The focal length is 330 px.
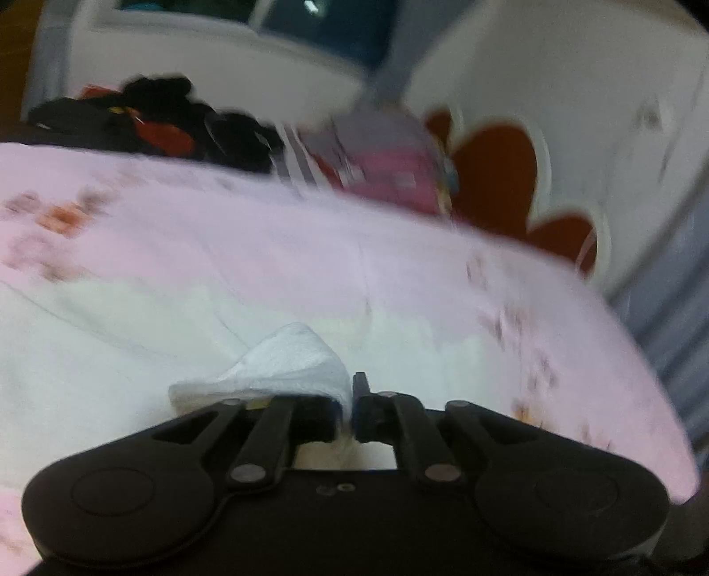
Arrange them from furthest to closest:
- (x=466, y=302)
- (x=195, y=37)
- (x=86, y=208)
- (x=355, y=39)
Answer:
(x=355, y=39), (x=195, y=37), (x=466, y=302), (x=86, y=208)

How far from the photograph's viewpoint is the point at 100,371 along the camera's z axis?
0.15 meters

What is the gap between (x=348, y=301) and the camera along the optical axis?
0.979ft

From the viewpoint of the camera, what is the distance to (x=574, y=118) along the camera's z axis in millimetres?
1021

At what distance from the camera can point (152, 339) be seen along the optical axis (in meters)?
0.18

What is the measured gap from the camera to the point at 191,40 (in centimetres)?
112.1

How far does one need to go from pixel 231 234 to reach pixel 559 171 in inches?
54.69

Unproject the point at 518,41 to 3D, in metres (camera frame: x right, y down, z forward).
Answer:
(0.945, -1.453, 1.227)

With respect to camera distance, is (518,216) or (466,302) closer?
(466,302)

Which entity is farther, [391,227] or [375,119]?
[375,119]

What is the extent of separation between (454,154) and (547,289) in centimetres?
122.3

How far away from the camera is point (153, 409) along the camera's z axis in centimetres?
15.2

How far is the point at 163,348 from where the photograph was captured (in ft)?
0.60

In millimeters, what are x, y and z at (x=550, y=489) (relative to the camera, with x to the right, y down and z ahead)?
(40, 37, 49)

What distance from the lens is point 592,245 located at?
0.95 m

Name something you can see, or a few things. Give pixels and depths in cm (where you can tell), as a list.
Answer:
- white cloth [288, 359]
- pink bed [265, 239]: 31.0 cm

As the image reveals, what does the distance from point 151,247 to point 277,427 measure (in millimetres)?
221

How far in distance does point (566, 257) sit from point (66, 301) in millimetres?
1348
